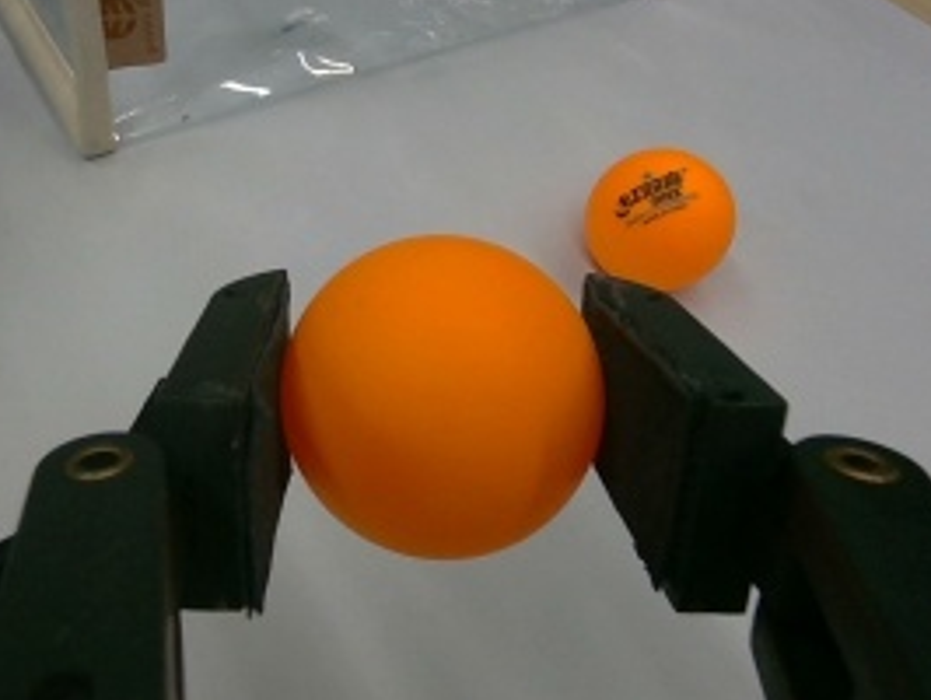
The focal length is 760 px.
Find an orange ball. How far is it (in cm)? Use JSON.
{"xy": [659, 211], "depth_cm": 19.6}
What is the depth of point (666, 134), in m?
0.267
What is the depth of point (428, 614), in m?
0.162
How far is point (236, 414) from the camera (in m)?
0.062
